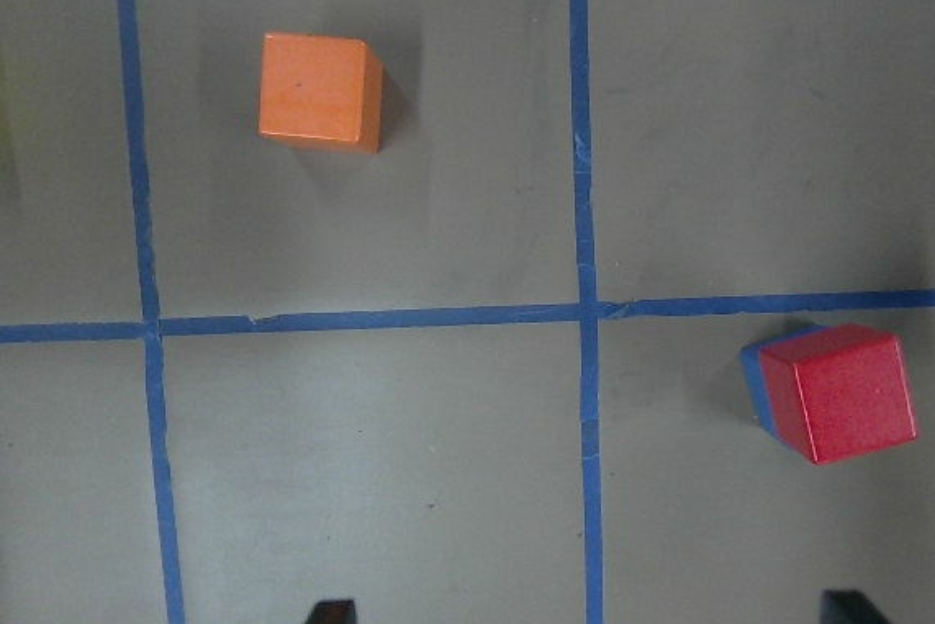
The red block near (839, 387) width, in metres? 0.066 m
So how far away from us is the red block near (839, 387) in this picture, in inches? 13.4 in
